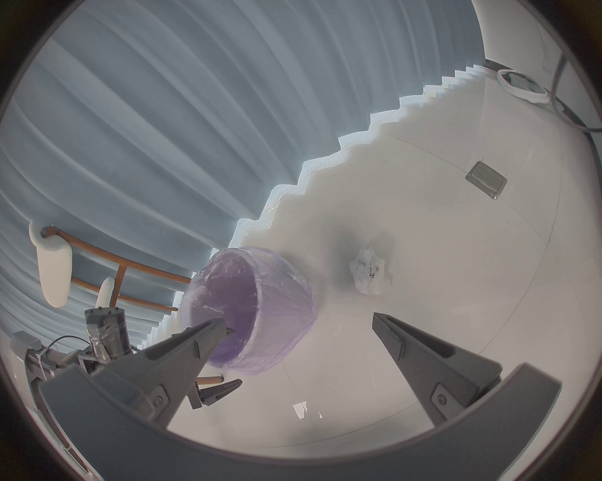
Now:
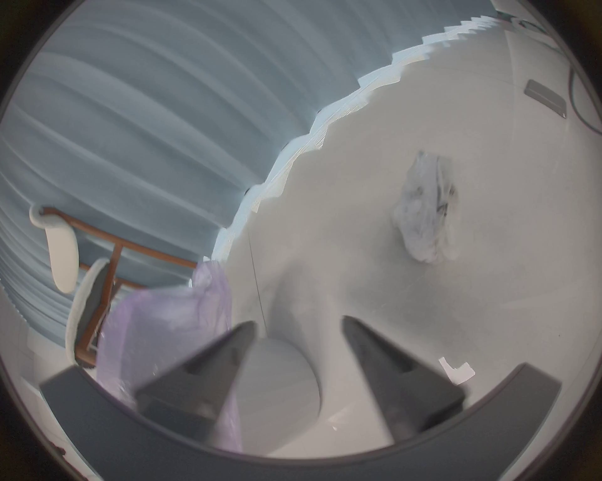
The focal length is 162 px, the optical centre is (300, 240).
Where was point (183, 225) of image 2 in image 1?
[181, 247]
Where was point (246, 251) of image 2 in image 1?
hidden
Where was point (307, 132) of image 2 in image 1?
[295, 183]
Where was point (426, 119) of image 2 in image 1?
[382, 198]
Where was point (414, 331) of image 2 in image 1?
[359, 328]
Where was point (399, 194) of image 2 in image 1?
[355, 253]
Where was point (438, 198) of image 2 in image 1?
[370, 271]
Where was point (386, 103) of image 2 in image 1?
[358, 173]
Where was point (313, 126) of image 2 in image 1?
[300, 177]
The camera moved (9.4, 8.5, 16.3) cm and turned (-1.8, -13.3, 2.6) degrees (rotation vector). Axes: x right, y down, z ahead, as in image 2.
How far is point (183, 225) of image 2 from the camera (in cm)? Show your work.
Match in image 1: (181, 247)
Lens distortion: too large to triangulate
Depth ≈ 54.9 cm
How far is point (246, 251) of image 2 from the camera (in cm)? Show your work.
Match in image 1: hidden, so can't triangulate
Depth ≈ 49.8 cm
